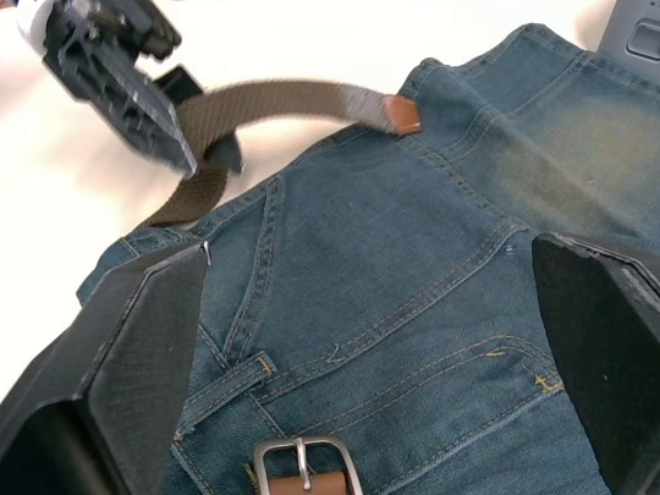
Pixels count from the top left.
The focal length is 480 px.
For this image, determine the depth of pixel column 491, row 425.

That's 0.212 m.

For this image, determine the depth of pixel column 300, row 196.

That's 0.317 m.

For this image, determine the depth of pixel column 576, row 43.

That's 0.423 m.

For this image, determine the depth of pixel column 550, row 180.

That's 0.308 m.

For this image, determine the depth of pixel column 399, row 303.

That's 0.261 m.

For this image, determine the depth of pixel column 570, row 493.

That's 0.191 m.

